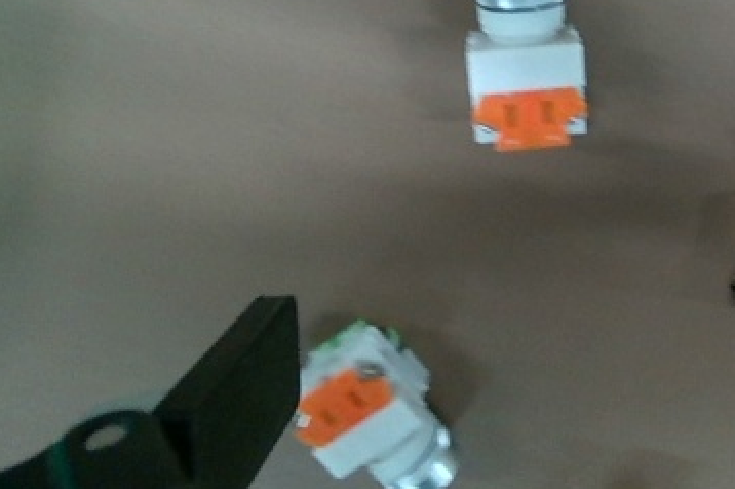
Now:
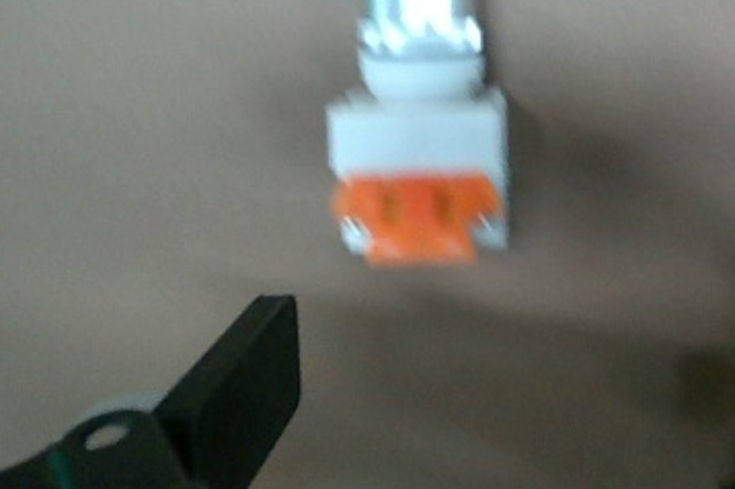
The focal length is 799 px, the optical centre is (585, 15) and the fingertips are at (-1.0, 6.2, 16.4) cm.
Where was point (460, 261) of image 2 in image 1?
[559, 144]
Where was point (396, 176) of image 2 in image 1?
[514, 93]
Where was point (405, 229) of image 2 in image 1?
[522, 127]
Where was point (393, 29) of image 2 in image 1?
out of view
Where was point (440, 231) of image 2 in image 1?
[546, 127]
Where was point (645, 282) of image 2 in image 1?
[676, 150]
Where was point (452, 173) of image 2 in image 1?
[552, 88]
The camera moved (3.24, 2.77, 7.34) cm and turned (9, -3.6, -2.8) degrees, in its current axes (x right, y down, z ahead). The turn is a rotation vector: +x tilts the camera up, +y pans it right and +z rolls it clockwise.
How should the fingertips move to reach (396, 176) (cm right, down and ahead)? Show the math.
In image 1: (514, 93)
Lens distortion: small
Without the rotation = (514, 93) rotated by (-9, 3.6, 2.8) degrees = (556, 220)
Parallax in x = 556 − 396 = 160 px
Pixels from centre = 556 − 585 = -29 px
Depth = (focal length × move right − pixels from centre × move ahead) / parallax = (799 × 3.24 − (-29) × 7.34) / 160 = (2588.76 − (-212.86)) / 160 = 2801.62 / 160 = 17.5 cm
Right of the camera = (x − centre x) × depth / focal length = (396 − 585) × 17.5 / 799 = -4.1 cm
Down from the camera = (y − centre y) × depth / focal length = (176 − 15) × 17.5 / 799 = 3.5 cm
From the fingertips = (right, down, depth) − fingertips = (-4.1, 3.5, 17.5) − (-1.0, 6.2, 16.4) = (-3.1, -2.7, 1.1) cm
Would the fingertips close on that exact spot? no
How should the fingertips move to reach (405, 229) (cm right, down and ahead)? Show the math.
In image 1: (522, 127)
Lens distortion: small
Without the rotation = (522, 127) rotated by (-9, 3.6, 2.8) degrees = (562, 256)
Parallax in x = 562 − 405 = 157 px
Pixels from centre = 562 − 585 = -23 px
Depth = (focal length × move right − pixels from centre × move ahead) / parallax = (799 × 3.24 − (-23) × 7.34) / 157 = (2588.76 − (-168.82)) / 157 = 2757.58 / 157 = 17.6 cm
Right of the camera = (x − centre x) × depth / focal length = (405 − 585) × 17.6 / 799 = -4.0 cm
Down from the camera = (y − centre y) × depth / focal length = (229 − 15) × 17.6 / 799 = 4.7 cm
From the fingertips = (right, down, depth) − fingertips = (-4.0, 4.7, 17.6) − (-1.0, 6.2, 16.4) = (-3.0, -1.5, 1.2) cm
Would the fingertips close on that exact spot? maybe
